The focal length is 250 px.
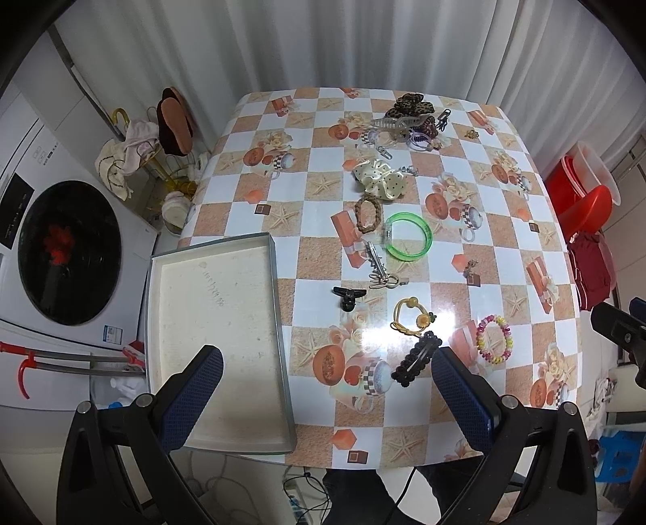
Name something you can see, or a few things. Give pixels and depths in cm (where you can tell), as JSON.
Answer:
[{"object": "cream satin scrunchie", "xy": [380, 178], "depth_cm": 35.9}, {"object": "brown braided ring", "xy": [368, 213]}, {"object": "table", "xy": [323, 202], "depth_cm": 39.0}, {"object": "translucent green bangle", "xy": [409, 236]}, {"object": "leopard-print scrunchie", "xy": [412, 104], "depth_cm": 41.4}, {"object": "tray", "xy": [283, 364], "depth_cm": 29.9}]

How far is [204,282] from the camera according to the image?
0.348 meters

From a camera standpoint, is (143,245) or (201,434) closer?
(201,434)

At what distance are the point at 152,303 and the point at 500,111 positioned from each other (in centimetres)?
93.5

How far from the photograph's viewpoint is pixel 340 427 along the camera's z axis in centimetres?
28.1

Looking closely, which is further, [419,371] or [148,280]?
[148,280]

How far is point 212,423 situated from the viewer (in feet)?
0.925

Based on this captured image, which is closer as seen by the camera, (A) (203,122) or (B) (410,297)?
(B) (410,297)

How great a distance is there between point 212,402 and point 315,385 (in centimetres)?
15.0

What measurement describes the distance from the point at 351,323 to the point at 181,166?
118.4cm

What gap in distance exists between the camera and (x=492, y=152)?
0.419 m

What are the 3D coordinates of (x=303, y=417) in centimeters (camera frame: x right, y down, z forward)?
(-3.0, 18.5, 28.8)

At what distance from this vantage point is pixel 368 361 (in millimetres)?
308

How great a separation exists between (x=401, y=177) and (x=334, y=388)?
1.071 ft

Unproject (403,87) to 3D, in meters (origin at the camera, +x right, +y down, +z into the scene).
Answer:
(0.260, -0.631, 0.628)

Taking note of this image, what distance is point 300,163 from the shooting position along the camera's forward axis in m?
0.422

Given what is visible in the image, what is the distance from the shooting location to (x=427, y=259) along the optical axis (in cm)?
34.8

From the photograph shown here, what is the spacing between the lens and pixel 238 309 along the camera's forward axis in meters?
0.333
